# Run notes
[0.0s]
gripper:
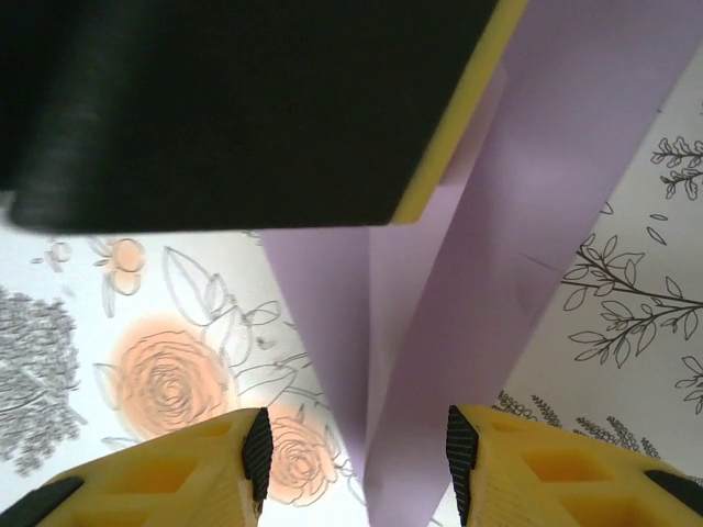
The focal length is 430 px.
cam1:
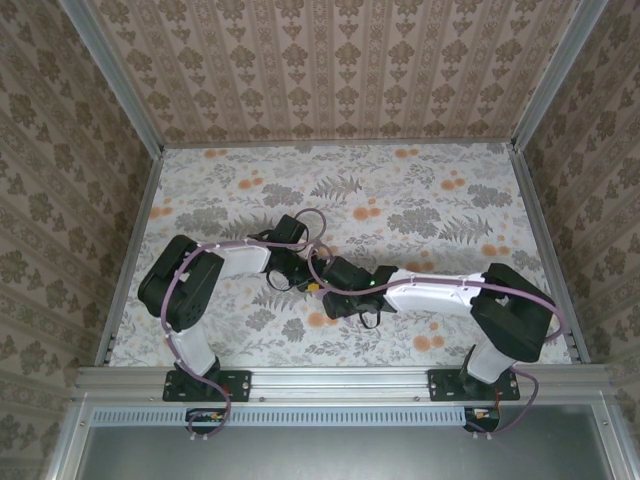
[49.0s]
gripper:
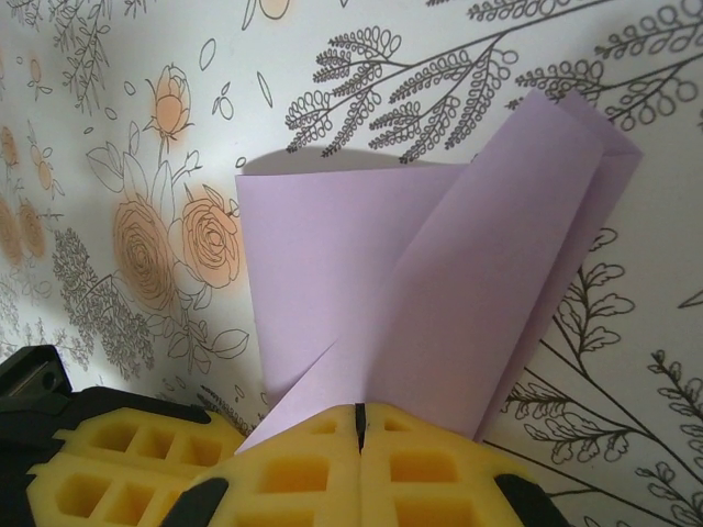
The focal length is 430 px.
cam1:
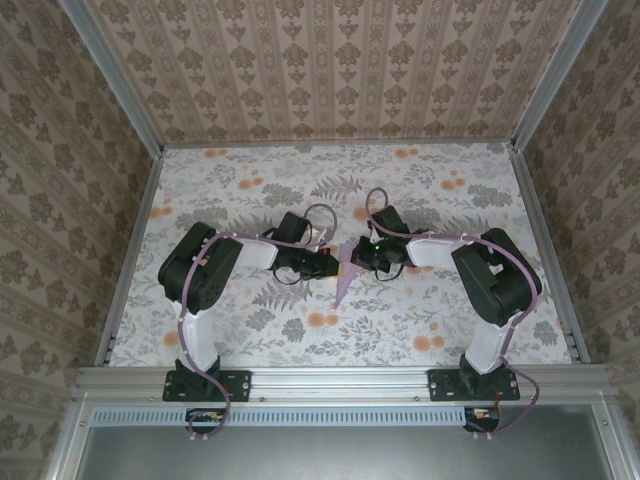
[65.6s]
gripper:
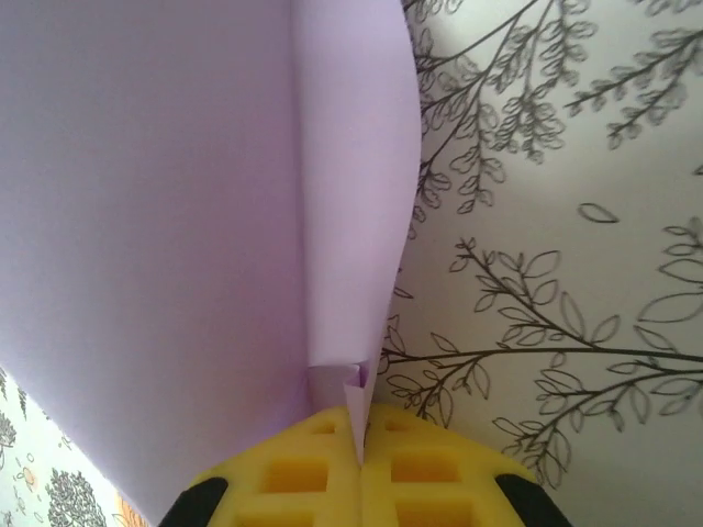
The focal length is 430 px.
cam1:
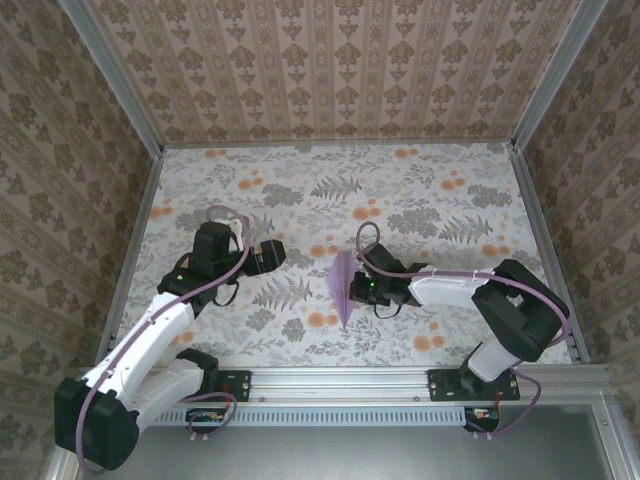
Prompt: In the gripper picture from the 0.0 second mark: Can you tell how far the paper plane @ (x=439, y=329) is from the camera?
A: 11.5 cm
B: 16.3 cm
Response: A

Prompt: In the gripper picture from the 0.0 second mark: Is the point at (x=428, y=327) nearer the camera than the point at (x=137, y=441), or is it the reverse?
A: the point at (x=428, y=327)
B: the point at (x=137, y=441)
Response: A

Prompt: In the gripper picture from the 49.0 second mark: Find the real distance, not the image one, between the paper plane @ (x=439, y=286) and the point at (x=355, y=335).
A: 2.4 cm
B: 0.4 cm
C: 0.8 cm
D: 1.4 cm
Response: A

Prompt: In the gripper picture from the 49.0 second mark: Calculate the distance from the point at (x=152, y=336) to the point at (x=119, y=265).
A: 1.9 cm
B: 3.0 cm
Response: B

